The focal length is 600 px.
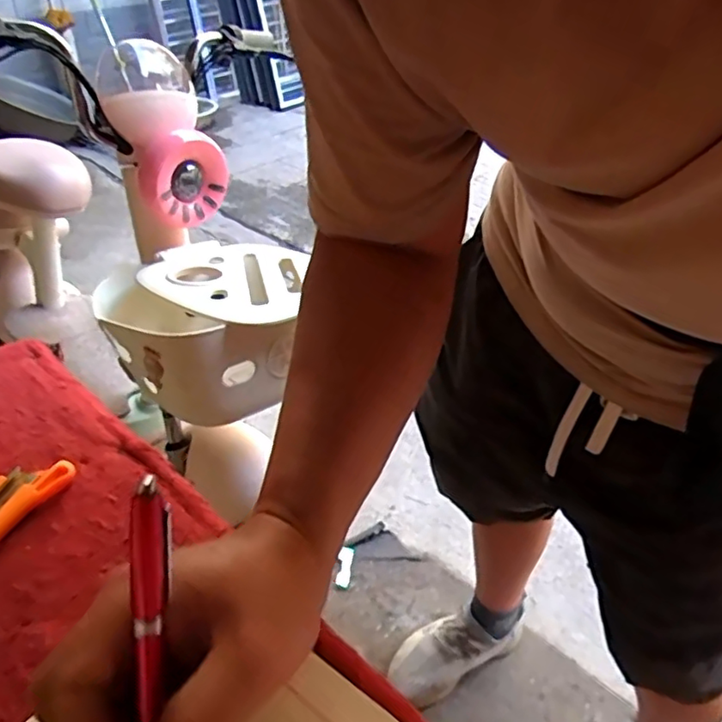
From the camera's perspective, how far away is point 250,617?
0.260 metres

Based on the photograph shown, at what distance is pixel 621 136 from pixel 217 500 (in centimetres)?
92.9

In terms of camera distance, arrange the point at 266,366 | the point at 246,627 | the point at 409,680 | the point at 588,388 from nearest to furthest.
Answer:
the point at 246,627, the point at 588,388, the point at 266,366, the point at 409,680

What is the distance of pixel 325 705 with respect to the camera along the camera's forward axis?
0.316 meters

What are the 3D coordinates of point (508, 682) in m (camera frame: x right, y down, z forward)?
(0.265, 0.583, 1.133)

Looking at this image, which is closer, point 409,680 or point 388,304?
point 388,304

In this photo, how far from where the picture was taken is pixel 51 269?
4.557 feet

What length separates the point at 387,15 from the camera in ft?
0.799

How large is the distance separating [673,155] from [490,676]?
1114 millimetres

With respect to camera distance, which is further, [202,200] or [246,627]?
[202,200]

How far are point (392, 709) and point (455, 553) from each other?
1057mm

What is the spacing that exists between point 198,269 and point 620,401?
62.3cm

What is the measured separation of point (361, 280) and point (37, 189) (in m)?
1.159

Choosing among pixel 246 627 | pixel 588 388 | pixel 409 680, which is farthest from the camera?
pixel 409 680

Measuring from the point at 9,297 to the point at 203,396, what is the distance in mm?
1020

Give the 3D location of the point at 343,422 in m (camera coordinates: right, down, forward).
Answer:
(-0.011, 0.035, 0.348)

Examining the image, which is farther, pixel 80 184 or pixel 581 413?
pixel 80 184

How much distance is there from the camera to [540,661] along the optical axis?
1155mm

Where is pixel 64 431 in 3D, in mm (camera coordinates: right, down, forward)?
(-225, 53, 447)

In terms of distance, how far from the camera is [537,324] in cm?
57.8

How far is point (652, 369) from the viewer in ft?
1.508

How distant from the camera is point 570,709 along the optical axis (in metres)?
1.124

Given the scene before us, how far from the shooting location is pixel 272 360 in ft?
2.681
